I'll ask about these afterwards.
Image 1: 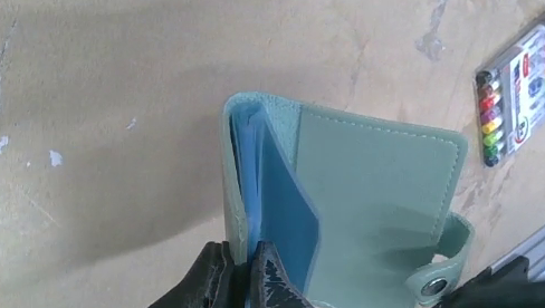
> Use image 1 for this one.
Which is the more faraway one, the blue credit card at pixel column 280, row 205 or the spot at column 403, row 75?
the spot at column 403, row 75
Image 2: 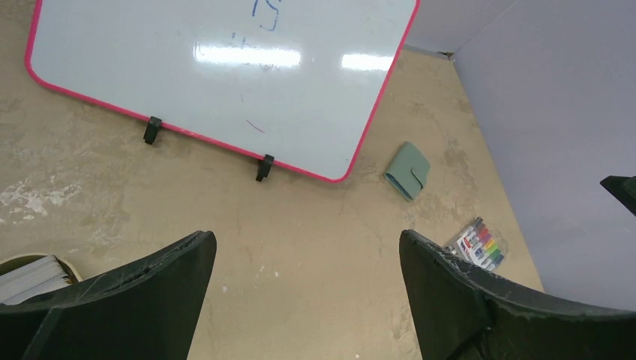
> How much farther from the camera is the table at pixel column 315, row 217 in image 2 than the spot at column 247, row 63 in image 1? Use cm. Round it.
24 cm
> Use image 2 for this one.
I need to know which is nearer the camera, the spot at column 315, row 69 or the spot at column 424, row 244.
the spot at column 424, row 244
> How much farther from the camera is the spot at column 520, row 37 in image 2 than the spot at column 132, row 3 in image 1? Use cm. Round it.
56 cm
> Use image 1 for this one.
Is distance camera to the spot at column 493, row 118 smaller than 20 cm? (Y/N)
N
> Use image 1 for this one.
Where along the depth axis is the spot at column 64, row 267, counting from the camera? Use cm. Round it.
22 cm
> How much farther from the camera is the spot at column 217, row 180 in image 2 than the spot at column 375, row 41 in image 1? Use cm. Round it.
13 cm
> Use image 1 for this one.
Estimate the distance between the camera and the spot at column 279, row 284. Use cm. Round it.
10 cm
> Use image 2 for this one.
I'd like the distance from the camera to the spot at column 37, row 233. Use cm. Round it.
33 cm
